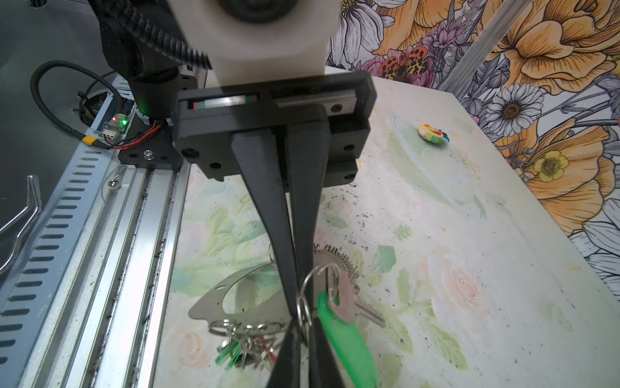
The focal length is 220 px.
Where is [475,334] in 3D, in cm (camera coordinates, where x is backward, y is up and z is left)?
(-27.7, -15.4, -22.1)

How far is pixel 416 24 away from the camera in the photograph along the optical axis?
1.856 feet

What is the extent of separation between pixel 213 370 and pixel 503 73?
882 mm

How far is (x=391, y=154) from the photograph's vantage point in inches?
17.06

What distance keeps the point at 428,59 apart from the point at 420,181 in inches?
18.11

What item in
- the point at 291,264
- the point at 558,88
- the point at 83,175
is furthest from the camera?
the point at 558,88

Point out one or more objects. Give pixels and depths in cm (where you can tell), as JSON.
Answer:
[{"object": "key", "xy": [346, 299], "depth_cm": 10.8}, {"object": "keyring", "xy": [204, 310]}]

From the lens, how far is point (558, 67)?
1.604 ft

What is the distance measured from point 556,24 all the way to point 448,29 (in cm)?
21.4

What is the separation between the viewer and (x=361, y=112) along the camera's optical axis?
0.117 meters

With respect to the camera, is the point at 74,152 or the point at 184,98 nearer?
the point at 184,98

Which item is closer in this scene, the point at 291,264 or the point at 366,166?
the point at 291,264

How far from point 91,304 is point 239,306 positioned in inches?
5.20

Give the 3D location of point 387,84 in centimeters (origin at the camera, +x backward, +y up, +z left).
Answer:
(-59.6, 31.1, -23.2)

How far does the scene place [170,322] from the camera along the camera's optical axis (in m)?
0.206

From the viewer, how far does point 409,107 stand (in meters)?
0.558

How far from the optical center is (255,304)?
23.1cm

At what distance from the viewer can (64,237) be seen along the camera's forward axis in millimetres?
220
